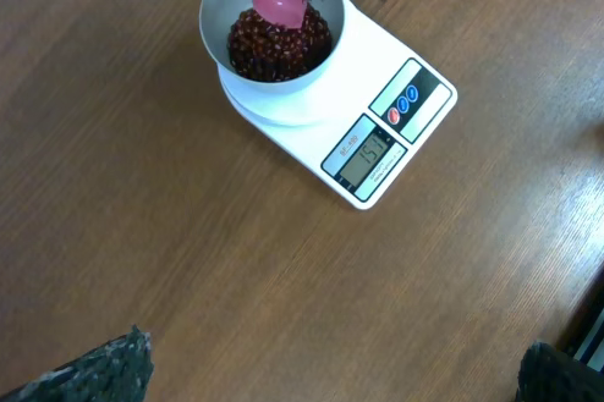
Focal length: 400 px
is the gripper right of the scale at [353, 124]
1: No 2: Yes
1
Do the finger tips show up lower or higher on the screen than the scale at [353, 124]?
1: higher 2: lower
2
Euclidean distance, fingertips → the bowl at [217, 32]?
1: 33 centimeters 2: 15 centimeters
1
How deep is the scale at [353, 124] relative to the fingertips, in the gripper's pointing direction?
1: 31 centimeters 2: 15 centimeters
1
